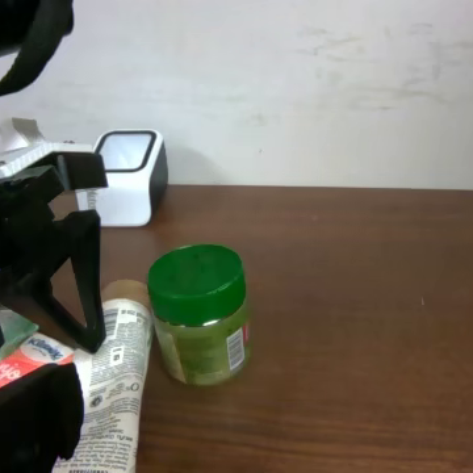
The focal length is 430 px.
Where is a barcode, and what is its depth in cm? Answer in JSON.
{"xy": [237, 339], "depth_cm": 30.0}
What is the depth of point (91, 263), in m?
0.232
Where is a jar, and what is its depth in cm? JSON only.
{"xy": [196, 276], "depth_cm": 28.5}
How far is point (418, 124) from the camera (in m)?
0.570
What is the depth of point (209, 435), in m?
0.275
